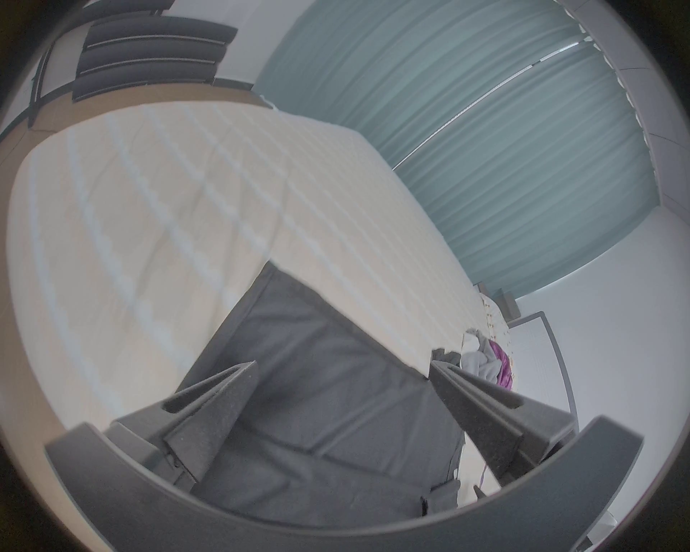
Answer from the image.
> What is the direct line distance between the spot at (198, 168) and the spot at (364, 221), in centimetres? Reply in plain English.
The spot at (198, 168) and the spot at (364, 221) sit about 37.0 cm from each other.
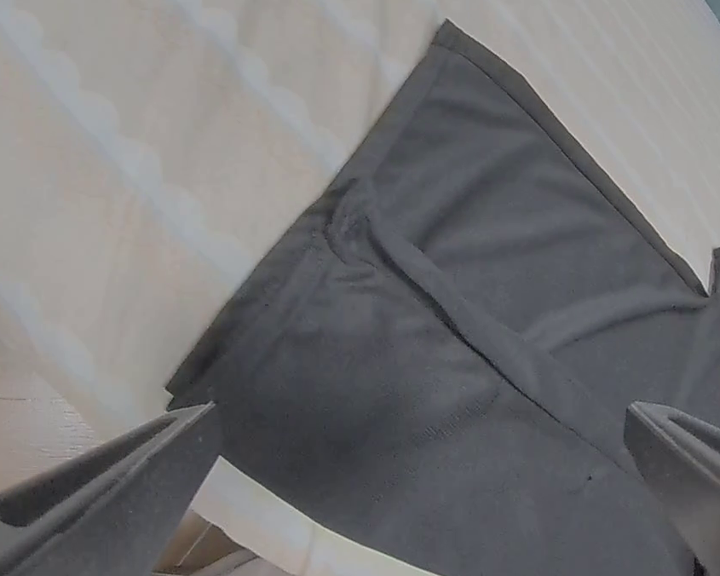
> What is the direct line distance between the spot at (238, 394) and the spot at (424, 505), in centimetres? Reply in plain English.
The spot at (238, 394) and the spot at (424, 505) sit about 10.5 cm from each other.
